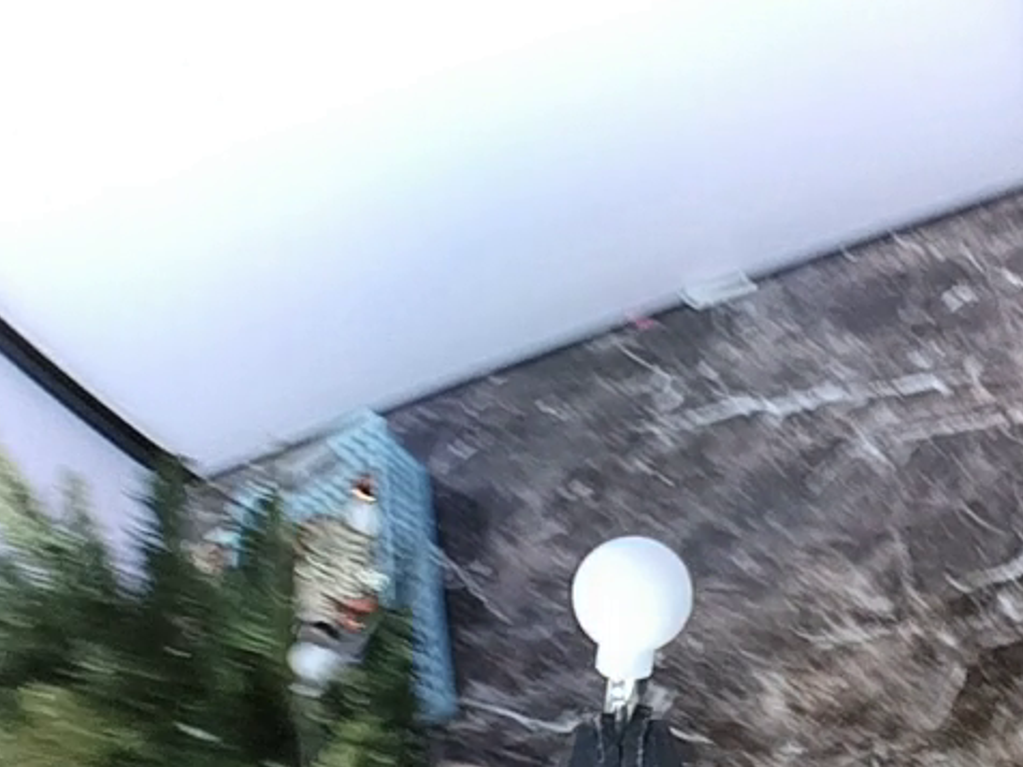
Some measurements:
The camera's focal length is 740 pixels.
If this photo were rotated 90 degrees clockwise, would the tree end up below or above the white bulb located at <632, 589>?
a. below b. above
b.
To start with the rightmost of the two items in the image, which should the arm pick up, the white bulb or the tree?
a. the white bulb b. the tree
a.
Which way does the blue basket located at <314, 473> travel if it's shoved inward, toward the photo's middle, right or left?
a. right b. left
a.
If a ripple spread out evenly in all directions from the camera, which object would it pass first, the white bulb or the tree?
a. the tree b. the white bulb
b.
